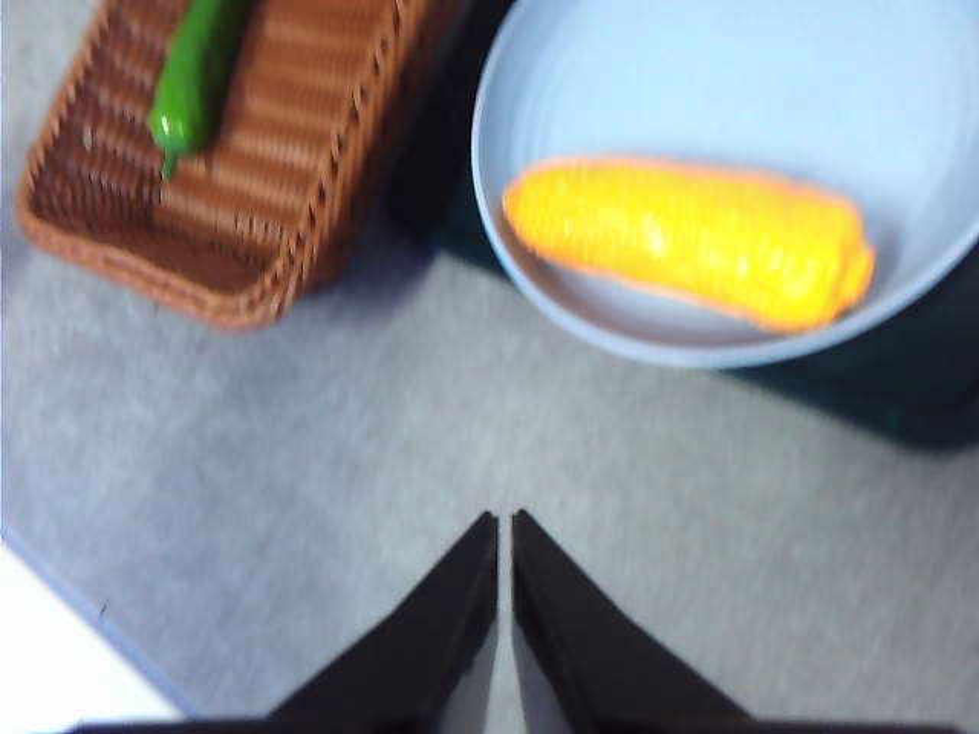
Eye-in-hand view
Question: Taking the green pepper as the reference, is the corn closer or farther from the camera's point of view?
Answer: closer

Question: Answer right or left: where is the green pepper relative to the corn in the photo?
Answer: left

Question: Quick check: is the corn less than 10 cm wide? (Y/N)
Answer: Y

